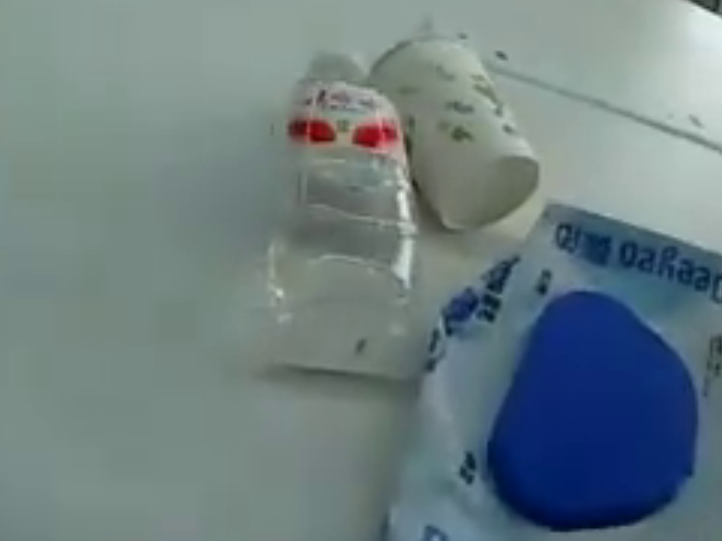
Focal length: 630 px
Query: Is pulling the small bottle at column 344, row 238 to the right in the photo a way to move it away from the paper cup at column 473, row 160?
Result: no
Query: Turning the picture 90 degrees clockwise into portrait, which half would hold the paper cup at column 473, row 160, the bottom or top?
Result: bottom
